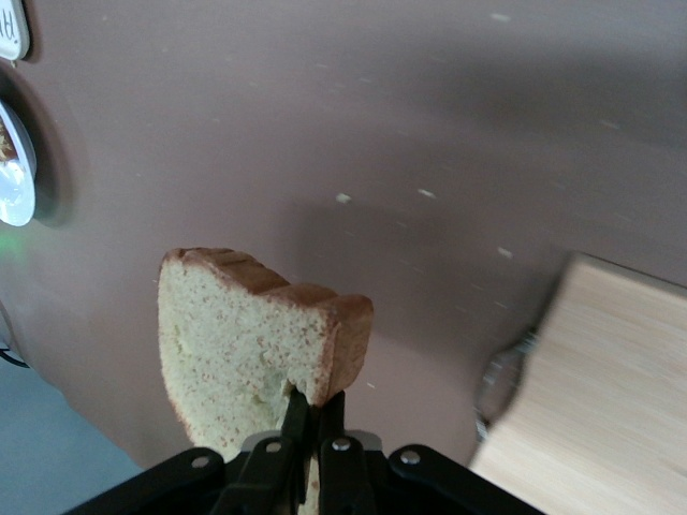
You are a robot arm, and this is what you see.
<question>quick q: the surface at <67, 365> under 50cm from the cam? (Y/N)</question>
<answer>N</answer>
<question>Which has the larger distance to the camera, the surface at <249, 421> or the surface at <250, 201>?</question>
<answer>the surface at <250, 201></answer>
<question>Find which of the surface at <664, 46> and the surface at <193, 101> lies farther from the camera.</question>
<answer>the surface at <193, 101></answer>
